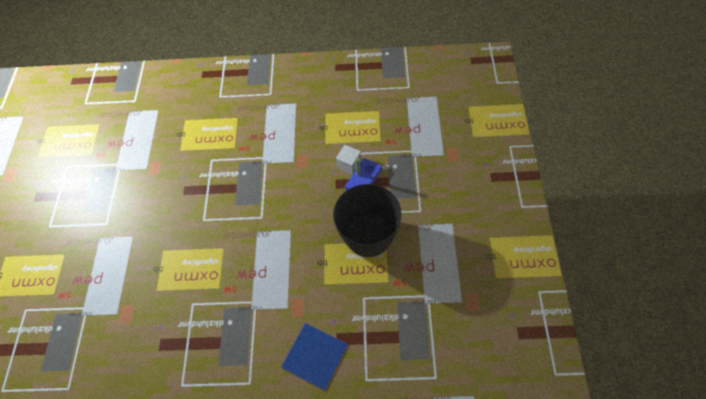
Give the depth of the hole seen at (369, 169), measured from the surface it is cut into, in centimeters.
0.8
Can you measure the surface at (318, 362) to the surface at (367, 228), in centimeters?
28.3
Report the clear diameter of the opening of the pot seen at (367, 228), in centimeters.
12.7
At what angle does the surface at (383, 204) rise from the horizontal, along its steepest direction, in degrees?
80
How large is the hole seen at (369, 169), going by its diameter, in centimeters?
2.1
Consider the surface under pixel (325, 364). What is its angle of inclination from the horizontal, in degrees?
0
